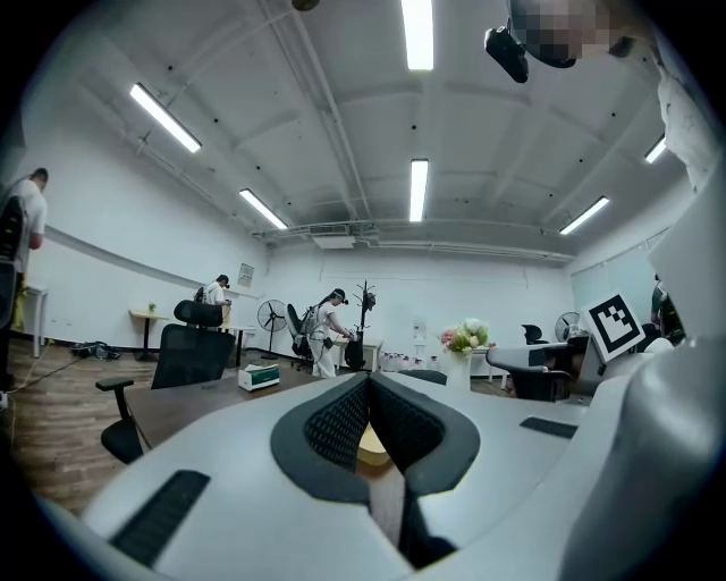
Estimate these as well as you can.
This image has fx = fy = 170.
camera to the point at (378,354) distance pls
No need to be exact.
Roughly 324 cm
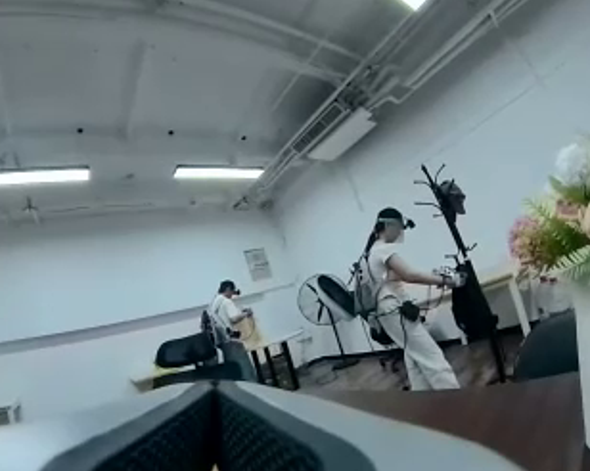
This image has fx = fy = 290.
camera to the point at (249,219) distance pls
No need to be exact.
Roughly 497 cm
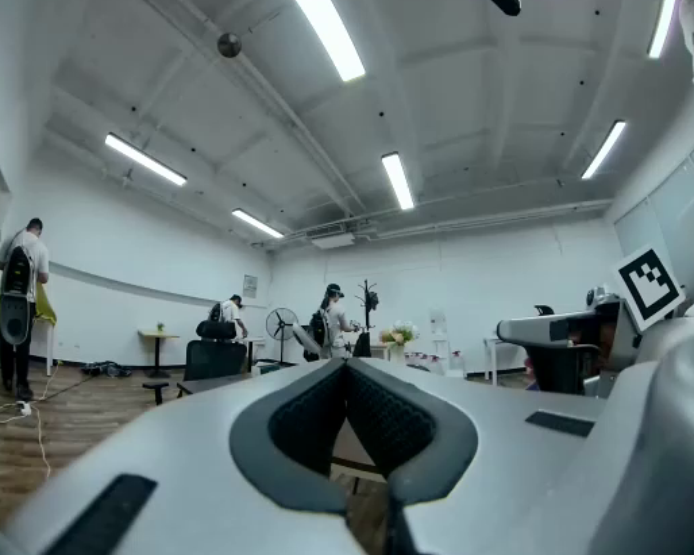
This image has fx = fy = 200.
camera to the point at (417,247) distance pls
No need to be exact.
Roughly 397 cm
